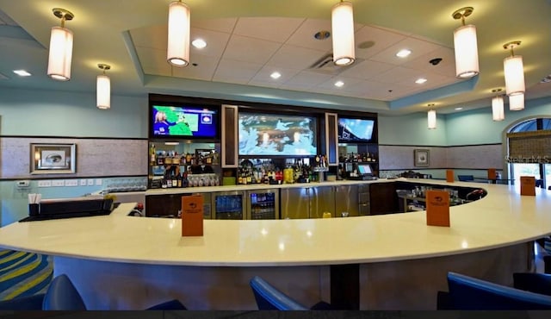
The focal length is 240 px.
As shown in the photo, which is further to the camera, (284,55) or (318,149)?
(318,149)

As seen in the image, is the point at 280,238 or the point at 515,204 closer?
the point at 280,238

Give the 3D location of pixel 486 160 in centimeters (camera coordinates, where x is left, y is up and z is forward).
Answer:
(-564, -3, 654)

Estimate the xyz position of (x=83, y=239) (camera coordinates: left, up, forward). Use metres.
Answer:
(1.11, -0.46, 1.42)

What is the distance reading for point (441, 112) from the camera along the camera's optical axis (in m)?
6.91

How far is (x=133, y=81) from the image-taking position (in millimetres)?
3562

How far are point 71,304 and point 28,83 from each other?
418cm

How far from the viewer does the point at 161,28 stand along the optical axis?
8.32 feet

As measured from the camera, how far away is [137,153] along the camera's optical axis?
14.2ft

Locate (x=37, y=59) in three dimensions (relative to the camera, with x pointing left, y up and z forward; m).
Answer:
(2.69, 1.13, 2.77)

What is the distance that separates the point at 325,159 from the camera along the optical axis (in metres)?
5.43

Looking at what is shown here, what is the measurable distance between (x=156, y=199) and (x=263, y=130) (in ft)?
7.83

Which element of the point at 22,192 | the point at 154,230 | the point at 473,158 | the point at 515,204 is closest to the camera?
the point at 154,230

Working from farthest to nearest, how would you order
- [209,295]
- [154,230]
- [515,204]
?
1. [515,204]
2. [154,230]
3. [209,295]

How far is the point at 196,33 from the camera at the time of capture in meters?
2.67

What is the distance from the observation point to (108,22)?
6.84 feet

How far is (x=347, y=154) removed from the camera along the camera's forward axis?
6.10 metres

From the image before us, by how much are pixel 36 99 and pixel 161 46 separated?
260 cm

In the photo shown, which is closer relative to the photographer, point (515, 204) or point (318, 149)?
point (515, 204)

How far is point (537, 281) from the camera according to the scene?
142cm

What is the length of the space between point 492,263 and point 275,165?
3994mm

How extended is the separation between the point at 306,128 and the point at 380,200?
7.51ft

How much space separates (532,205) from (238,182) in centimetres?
399
